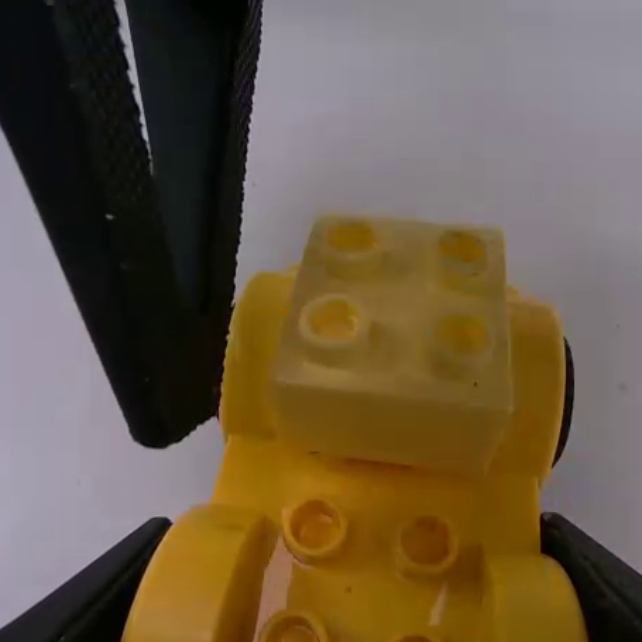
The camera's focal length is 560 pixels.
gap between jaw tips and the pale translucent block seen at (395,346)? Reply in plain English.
Straight-line range from the fingertips to the pale translucent block seen at (395,346): 0.039 m.
